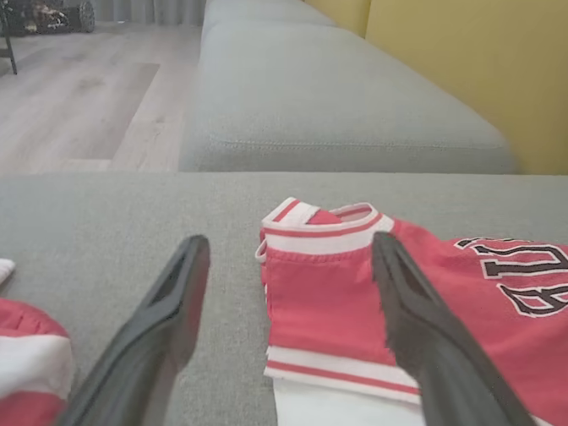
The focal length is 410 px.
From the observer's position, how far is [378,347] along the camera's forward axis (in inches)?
8.85

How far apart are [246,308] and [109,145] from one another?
1.224m

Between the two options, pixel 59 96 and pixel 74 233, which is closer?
pixel 74 233

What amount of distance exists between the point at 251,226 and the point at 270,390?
0.503ft

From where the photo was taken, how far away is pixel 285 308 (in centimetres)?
23.7

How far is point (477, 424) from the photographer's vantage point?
0.196 feet

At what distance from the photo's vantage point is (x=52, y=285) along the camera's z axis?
27.7 centimetres

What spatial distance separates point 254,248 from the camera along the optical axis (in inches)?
12.59

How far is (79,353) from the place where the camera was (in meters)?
0.231

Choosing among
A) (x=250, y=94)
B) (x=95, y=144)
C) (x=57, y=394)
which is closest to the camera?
(x=57, y=394)

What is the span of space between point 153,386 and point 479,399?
0.173ft

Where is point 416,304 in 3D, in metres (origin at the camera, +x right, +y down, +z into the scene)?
(0.025, 0.017, 0.076)

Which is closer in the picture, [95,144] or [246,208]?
[246,208]

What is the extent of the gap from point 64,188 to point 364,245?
12.10 inches

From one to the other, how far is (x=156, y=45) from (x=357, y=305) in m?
2.807

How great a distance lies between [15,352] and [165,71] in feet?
7.149

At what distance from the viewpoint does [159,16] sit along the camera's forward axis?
3.363 meters

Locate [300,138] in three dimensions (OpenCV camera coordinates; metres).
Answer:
(0.026, -0.114, 0.628)

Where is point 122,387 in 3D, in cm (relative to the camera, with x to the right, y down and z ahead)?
(-2.6, 2.9, 6.8)

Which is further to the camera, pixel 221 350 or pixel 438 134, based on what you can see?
pixel 438 134

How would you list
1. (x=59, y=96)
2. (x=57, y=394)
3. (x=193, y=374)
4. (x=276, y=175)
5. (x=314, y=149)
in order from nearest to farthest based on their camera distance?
(x=57, y=394) < (x=193, y=374) < (x=276, y=175) < (x=314, y=149) < (x=59, y=96)

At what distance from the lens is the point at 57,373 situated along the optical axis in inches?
7.36

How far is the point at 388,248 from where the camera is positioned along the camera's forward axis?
0.093 m
